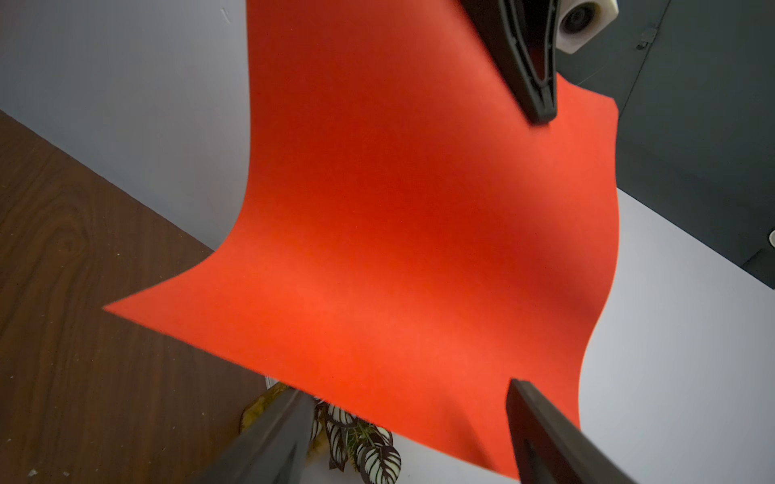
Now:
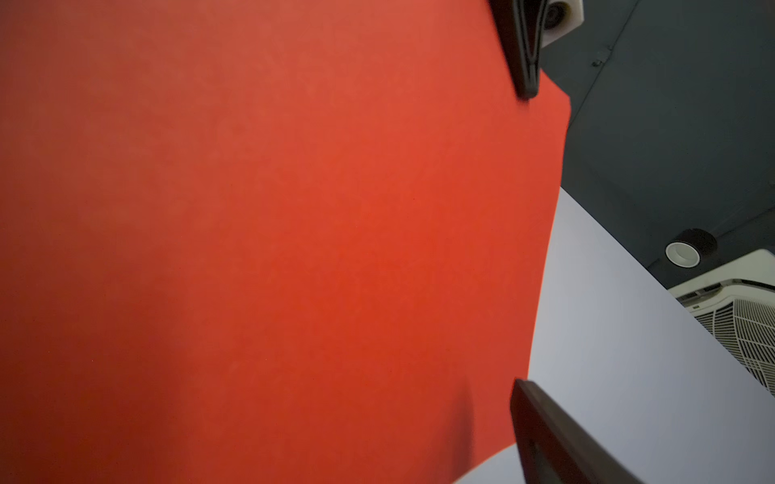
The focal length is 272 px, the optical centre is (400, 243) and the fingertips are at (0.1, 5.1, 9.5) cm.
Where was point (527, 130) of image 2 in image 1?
[553, 153]
